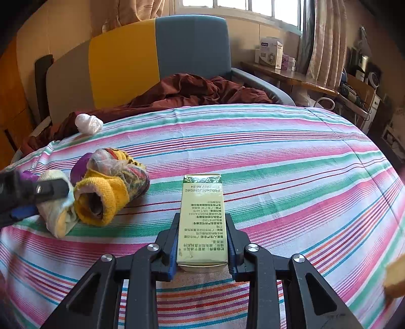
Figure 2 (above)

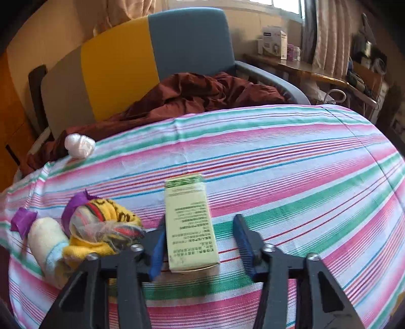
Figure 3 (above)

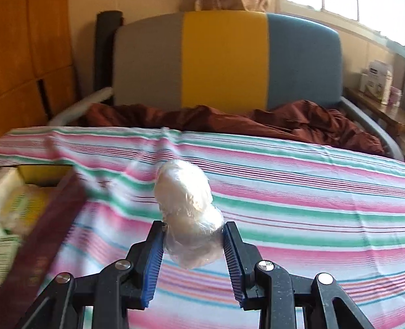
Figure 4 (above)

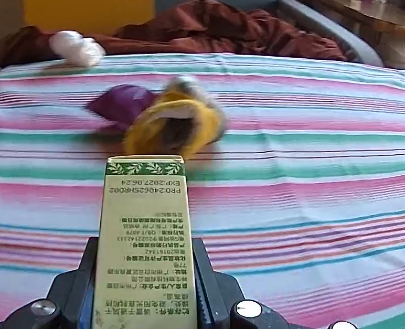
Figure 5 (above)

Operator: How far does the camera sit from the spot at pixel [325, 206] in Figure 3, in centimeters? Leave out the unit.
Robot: 11.8
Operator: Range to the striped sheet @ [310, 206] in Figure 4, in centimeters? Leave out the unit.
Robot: 23.6
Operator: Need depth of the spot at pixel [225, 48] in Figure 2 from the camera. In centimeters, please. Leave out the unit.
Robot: 58.8
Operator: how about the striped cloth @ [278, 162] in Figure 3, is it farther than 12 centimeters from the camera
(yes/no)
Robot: Yes
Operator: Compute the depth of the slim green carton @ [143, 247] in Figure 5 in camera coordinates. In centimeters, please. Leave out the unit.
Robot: 9.7
